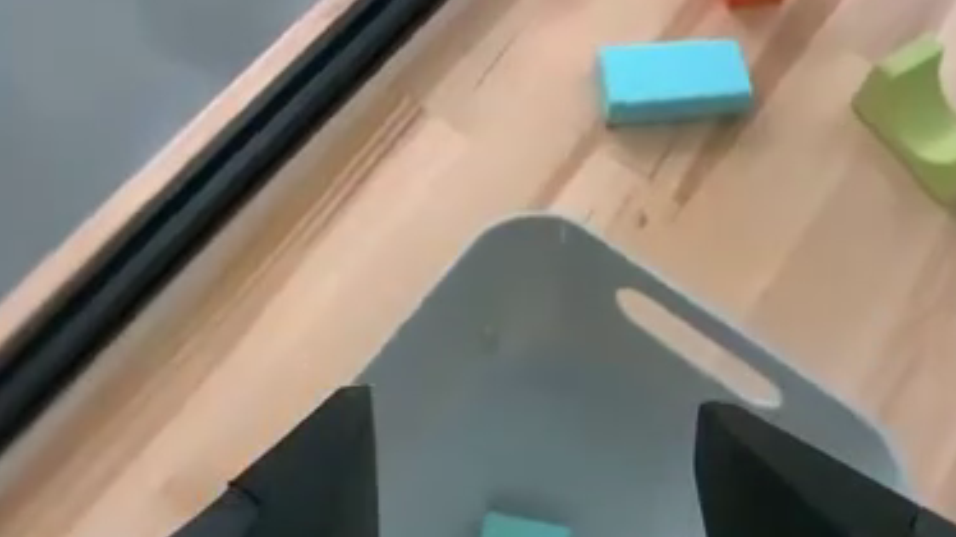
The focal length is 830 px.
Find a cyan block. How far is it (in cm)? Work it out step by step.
Location: (670, 83)
Endpoints: (602, 87), (748, 76)
Size in the image = √((748 - 602)² + (87 - 76)²) = 146 px
Actual size ≈ 6.1 cm
Distance from the camera = focal length · actual size / size in the image = 830 · 6.1 / 146 = 34.7 cm
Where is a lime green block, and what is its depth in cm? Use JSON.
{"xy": [949, 149], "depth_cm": 33.1}
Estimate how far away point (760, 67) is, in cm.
36.3
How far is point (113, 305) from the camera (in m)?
0.30
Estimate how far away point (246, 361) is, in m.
0.30
